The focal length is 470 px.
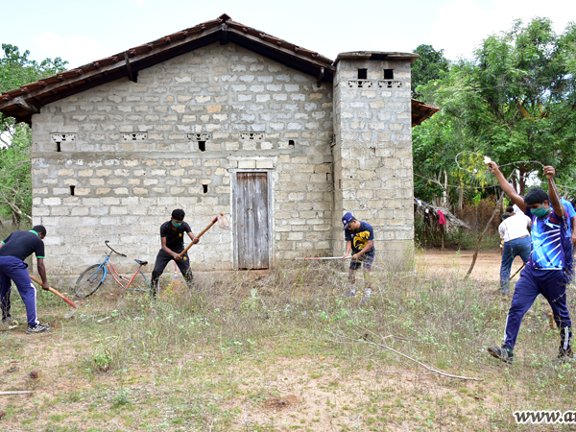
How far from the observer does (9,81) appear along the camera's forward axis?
21.6m

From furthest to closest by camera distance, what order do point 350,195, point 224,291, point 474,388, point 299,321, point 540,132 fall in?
point 540,132 > point 350,195 > point 224,291 > point 299,321 > point 474,388

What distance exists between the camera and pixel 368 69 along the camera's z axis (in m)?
9.22

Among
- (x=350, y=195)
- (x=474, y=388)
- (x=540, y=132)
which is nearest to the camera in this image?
(x=474, y=388)

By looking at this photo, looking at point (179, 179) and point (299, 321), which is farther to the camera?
point (179, 179)

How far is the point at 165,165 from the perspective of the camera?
9629mm

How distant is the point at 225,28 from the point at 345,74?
97.8 inches

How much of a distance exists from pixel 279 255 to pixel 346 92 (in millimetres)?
3504

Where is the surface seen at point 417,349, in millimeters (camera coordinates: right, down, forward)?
(1362, 1412, 4963)

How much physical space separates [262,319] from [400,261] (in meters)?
3.45

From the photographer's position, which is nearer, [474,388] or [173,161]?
[474,388]

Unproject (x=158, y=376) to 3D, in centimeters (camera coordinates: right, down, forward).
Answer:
(-122, 152, 452)

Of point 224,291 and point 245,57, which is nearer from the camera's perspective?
point 224,291

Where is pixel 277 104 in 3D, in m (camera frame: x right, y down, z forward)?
(-0.21, -2.31, 9.79)

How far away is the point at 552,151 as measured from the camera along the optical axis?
14621 millimetres

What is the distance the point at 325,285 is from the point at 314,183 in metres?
2.91

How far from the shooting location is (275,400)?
13.2 ft

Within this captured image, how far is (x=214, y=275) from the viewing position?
9.27 m

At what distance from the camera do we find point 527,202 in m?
4.52

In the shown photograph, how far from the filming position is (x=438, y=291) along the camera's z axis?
6.66m

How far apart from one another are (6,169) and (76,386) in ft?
54.3

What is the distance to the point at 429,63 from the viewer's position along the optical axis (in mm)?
27075

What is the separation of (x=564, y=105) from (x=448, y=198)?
28.7ft
